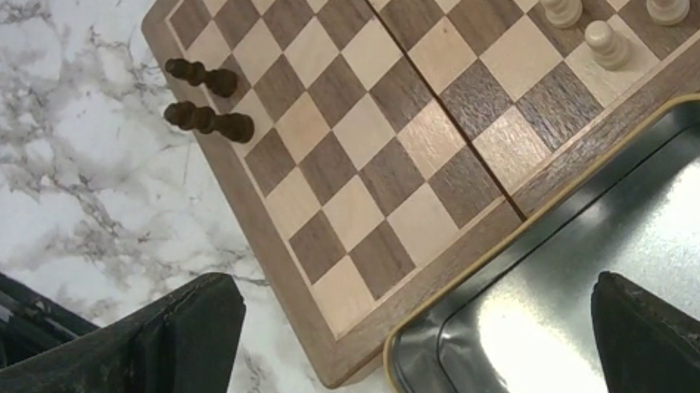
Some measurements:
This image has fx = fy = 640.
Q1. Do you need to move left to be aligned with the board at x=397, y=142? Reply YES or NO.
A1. YES

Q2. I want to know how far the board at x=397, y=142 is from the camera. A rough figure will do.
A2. I'd say 328 millimetres.

